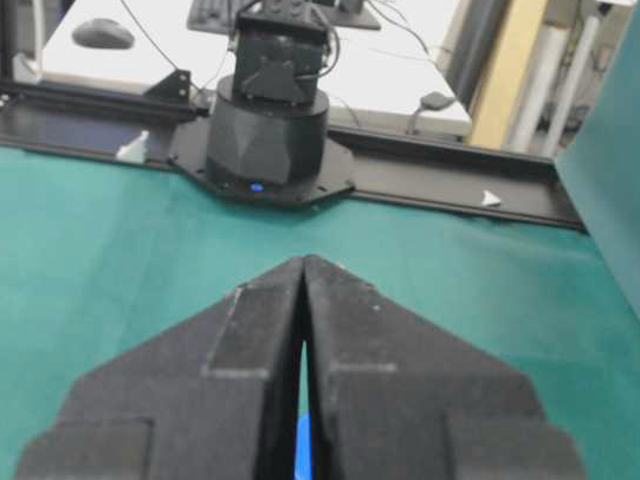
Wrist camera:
- How far is the spot at (418,97) from me, looking through this camera?
- roughly 121.4 cm
- If I drew a straight line from the spot at (425,88) to the spot at (418,97), how long would it be?
- roughly 5.5 cm
- What's the straight distance from the spot at (108,237) over to the spot at (73,245)?
- roughly 3.3 cm
- Quick check: how far is the spot at (127,111) from the spot at (417,117)?
- roughly 42.4 cm
